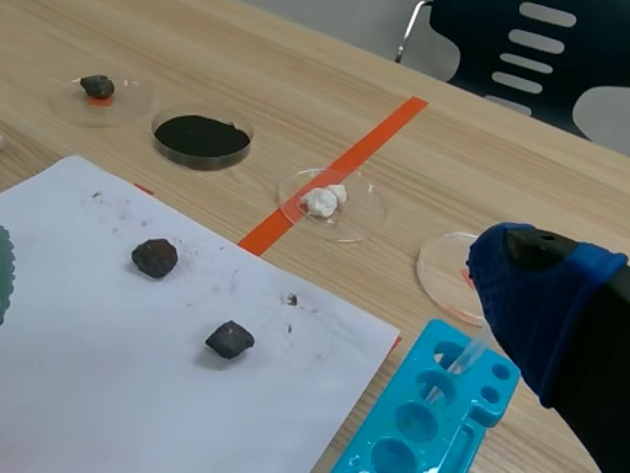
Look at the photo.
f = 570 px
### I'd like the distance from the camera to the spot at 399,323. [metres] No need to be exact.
0.40

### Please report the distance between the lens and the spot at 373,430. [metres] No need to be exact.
0.25

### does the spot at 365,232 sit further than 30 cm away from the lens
yes

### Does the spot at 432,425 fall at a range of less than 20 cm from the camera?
no

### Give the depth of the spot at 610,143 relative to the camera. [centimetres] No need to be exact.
131

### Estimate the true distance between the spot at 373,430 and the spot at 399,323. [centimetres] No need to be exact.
15

